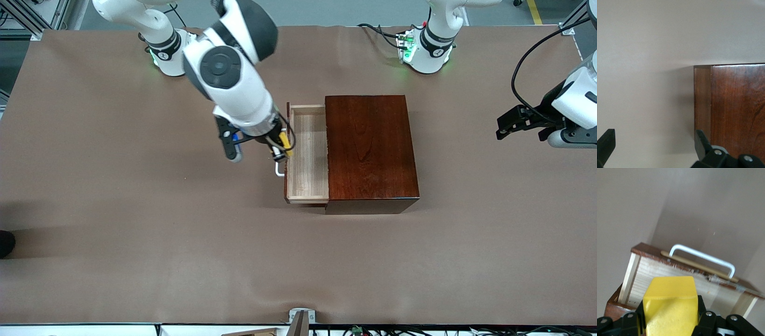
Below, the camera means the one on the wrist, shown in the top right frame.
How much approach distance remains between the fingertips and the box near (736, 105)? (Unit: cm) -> 22.1 centimeters
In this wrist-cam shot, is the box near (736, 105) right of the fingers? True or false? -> true
